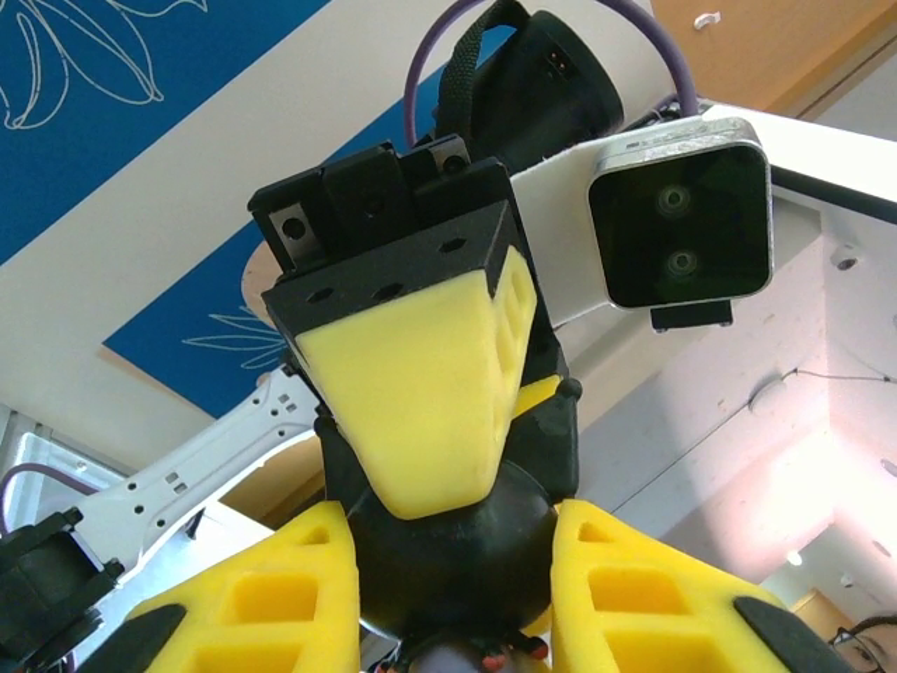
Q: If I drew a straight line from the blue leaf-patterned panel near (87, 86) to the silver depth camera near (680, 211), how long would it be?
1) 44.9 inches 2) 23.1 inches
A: 2) 23.1 inches
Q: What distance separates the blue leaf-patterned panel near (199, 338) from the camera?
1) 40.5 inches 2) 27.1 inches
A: 2) 27.1 inches
